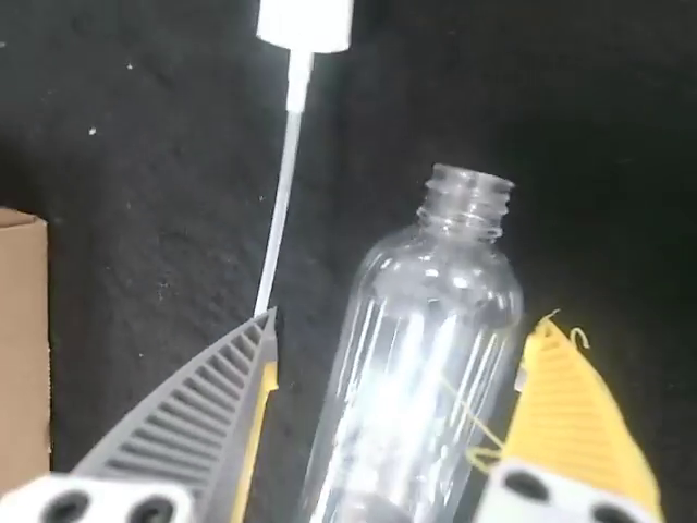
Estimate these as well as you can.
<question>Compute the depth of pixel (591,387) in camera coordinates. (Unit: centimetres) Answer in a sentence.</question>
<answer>Looking through the camera, pixel (591,387) is about 9.8 centimetres away.</answer>
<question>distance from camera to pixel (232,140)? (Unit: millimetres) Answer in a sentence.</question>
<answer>The distance between the lens and pixel (232,140) is 175 millimetres.</answer>
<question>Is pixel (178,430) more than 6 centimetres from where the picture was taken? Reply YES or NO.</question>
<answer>YES</answer>
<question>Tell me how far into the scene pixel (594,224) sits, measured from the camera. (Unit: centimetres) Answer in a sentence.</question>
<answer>Pixel (594,224) appears at a camera distance of 13.5 centimetres.</answer>
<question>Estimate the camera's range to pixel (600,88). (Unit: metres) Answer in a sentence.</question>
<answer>Pixel (600,88) sits 0.129 metres from the camera.</answer>
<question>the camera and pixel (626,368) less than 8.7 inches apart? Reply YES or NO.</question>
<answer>YES</answer>
